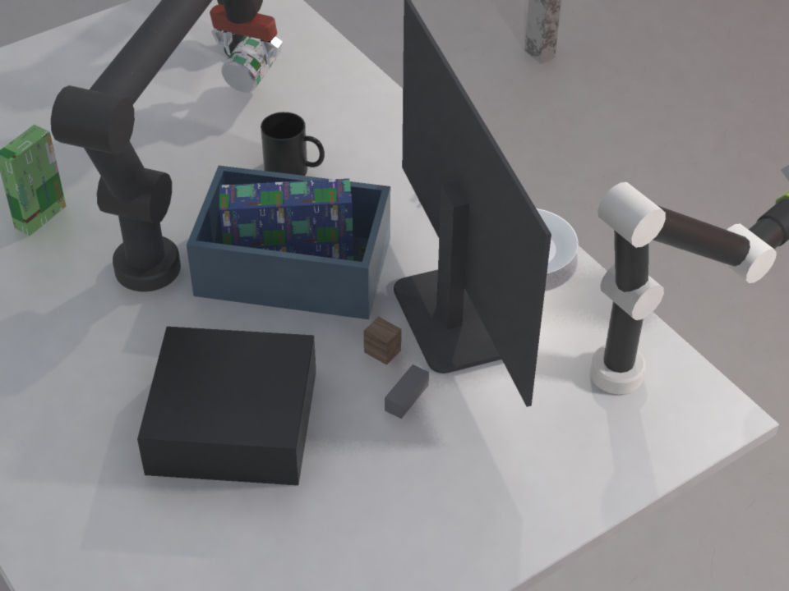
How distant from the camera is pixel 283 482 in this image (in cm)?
210.7

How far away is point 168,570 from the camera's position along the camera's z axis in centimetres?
200.8

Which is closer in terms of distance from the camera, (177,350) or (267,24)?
(177,350)

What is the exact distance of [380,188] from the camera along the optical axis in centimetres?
239.3

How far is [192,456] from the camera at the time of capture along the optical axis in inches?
81.85

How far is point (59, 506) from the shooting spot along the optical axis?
2.082 meters

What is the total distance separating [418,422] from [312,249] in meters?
0.378

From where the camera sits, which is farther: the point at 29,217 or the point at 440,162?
the point at 29,217

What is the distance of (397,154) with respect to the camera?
2.639m

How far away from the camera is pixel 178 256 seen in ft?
7.885

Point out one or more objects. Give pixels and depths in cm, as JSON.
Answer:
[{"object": "can", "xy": [246, 66], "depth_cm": 262.6}, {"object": "mug", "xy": [287, 144], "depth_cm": 251.5}]

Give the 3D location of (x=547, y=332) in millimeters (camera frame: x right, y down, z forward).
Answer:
(252, 60, 2329)

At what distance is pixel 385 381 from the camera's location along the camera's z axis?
2254 mm

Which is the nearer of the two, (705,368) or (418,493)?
(418,493)

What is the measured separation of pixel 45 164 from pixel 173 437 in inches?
25.10

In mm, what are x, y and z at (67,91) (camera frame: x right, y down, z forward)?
(-477, -298, 2071)

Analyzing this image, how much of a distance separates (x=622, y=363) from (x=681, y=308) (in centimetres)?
136.4

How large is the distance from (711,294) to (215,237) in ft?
5.168
